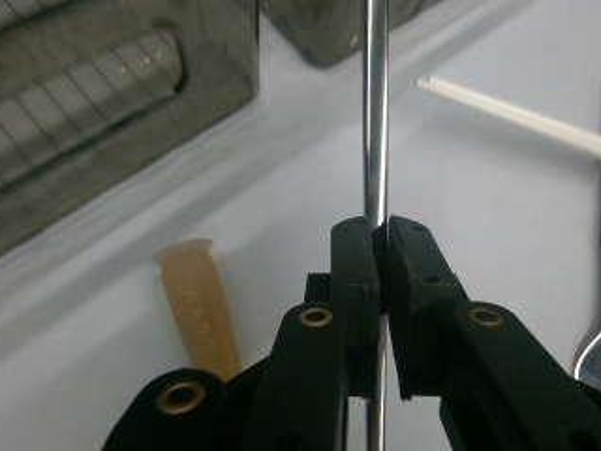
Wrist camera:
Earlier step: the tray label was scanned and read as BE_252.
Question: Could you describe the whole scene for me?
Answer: A black gripper with brass-coloured rings at its joints holds a thin, shiny metal rod upright in the view. Around it on a pale surface are a tan tapered object, a thin white stick and part of something shiny at the right edge. A greyish see-through container with a grid of lines fills the upper left, with another similar item beside it.

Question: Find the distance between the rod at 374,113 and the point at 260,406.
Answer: Measured point to point, the rod at 374,113 and the point at 260,406 are 0.07 m apart.

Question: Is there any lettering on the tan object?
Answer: Yes, the tan object has letters on its side.

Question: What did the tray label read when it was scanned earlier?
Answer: The tray label read BE_252.

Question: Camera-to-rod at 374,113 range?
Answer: The camera sees the rod at 374,113 at a depth of 0.10 m.

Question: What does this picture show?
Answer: It shows a black gripper grasping a slim metal rod above a pale surface with a few other items on it.

